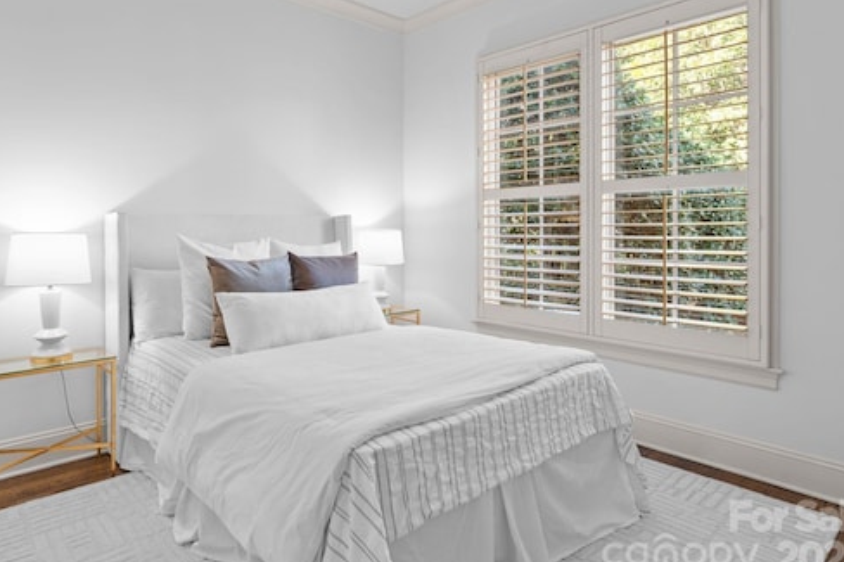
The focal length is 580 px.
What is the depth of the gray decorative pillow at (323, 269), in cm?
320.9
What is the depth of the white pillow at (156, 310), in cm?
303.1
